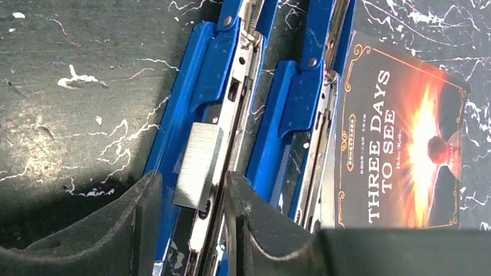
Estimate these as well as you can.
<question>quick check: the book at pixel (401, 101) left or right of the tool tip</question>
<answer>right</answer>
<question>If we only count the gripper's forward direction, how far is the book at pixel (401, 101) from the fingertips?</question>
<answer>119 mm</answer>
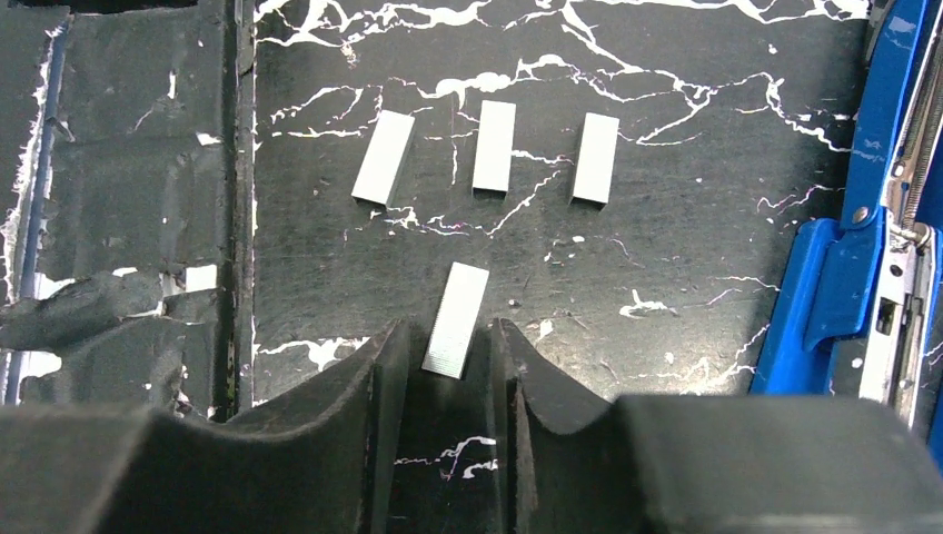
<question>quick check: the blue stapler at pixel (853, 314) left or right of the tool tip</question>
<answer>right</answer>
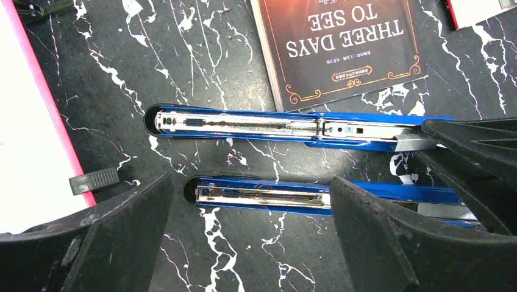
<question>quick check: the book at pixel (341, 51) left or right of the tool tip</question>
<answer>right</answer>
